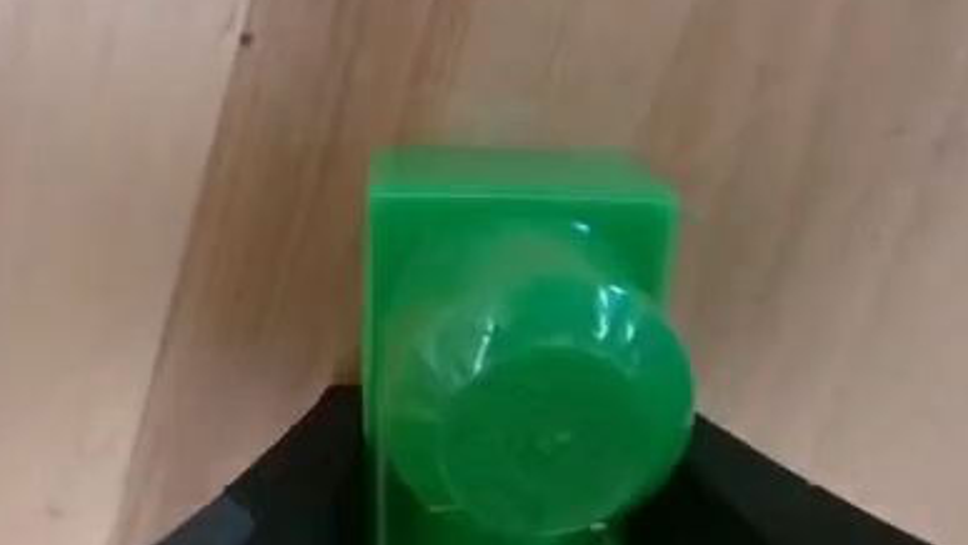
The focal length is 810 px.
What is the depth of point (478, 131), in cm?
9.3
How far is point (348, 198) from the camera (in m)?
0.095
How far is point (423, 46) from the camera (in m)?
0.090
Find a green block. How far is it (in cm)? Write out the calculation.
Pixel: (529, 376)
Edges: (368, 436), (686, 436)
Size in pixels = 686 - 368 = 318 px
Actual size ≈ 2.9 cm
Distance from the camera = focal length × actual size / size in pixels = 810 × 2.9 / 318 = 7.4 cm
